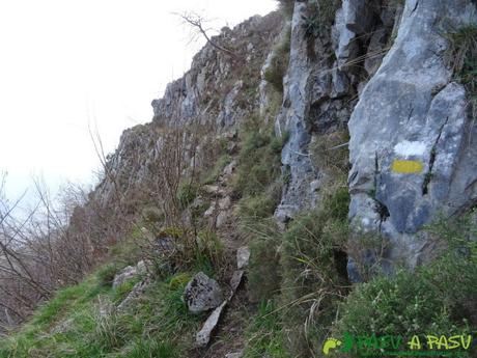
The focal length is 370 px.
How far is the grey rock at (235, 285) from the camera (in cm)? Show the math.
Opposite edges: (240, 269), (228, 299)
Physical span ~ 34.7 cm
Span in the image = sqrt((240 - 228)**2 + (299 - 269)**2) = 32 px
Depth = focal length * physical span / span in the image = 370 * 34.7 / 32 = 401.2 cm
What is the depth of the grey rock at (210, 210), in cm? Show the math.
Opposite edges: (215, 202), (203, 217)
Physical span ~ 30.0 cm
Span in the image = sqrt((215 - 203)**2 + (217 - 202)**2) = 19 px
Depth = focal length * physical span / span in the image = 370 * 30.0 / 19 = 584.2 cm
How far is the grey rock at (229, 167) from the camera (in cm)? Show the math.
Opposite edges: (234, 160), (225, 175)
Physical span ~ 37.8 cm
Span in the image = sqrt((234 - 225)**2 + (175 - 160)**2) = 17 px
Depth = focal length * physical span / span in the image = 370 * 37.8 / 17 = 822.7 cm
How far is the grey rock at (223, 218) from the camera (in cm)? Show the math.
Opposite edges: (225, 210), (218, 227)
Physical span ~ 28.8 cm
Span in the image = sqrt((225 - 218)**2 + (227 - 210)**2) = 18 px
Depth = focal length * physical span / span in the image = 370 * 28.8 / 18 = 592.0 cm
